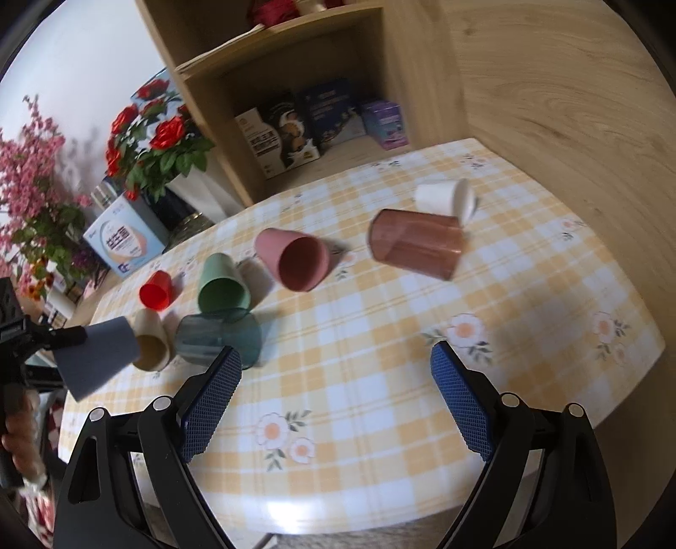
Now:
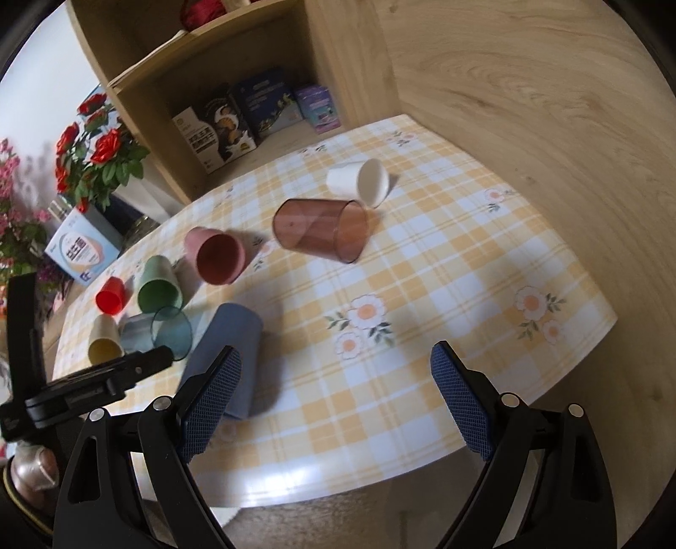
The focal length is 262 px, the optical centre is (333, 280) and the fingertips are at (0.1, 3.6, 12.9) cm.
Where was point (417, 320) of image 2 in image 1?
[513, 340]
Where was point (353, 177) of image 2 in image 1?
[447, 194]
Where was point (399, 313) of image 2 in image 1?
[496, 333]
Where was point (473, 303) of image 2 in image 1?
[559, 326]
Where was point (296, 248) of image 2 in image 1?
[387, 260]
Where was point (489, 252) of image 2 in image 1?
[568, 279]
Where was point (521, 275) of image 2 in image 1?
[595, 301]
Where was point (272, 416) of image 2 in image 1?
[362, 436]
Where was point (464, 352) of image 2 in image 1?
[552, 371]
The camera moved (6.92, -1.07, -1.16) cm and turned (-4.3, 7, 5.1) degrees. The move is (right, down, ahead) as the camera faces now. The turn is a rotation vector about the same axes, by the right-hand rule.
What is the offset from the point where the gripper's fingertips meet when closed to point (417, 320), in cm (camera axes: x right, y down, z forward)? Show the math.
Same point in image 1: (513, 340)
Lens distortion: too large to triangulate
Estimated depth ≈ 23.4 cm
Right of the camera ≈ 7.8 cm
Down from the camera ≈ 3.7 cm
Offset = (right, down, depth) - fingertips = (7.8, 3.7, 23.4) - (0.1, 3.6, 12.9) = (7.7, 0.1, 10.5) cm
Would the fingertips close on that exact spot? no
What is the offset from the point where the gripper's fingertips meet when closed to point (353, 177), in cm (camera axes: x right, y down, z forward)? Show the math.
Same point in image 1: (447, 194)
Lens distortion: too large to triangulate
Estimated depth ≈ 30.1 cm
Right of the camera ≈ 2.4 cm
Down from the camera ≈ -12.6 cm
Offset = (right, down, depth) - fingertips = (2.4, -12.6, 30.1) - (0.1, 3.6, 12.9) = (2.3, -16.2, 17.2) cm
Would the fingertips close on that exact spot? no
